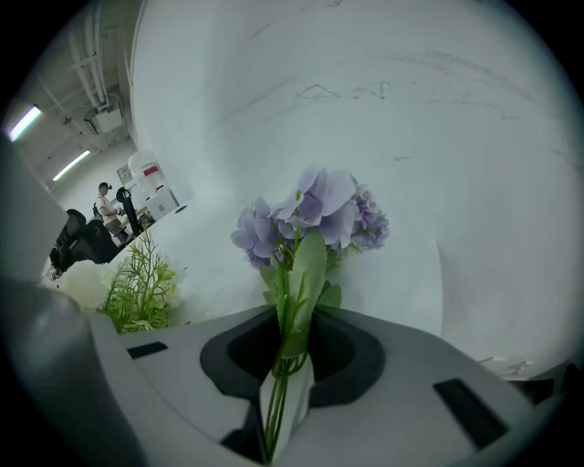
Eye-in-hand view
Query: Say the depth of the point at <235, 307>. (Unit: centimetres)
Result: 15.2 cm.
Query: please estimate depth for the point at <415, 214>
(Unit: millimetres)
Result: 139 mm.
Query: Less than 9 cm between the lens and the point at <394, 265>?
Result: No.
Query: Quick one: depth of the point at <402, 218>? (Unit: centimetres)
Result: 15.2 cm.
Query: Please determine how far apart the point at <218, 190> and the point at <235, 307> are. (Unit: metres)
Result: 0.416 m.
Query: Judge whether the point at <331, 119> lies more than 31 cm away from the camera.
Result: No.
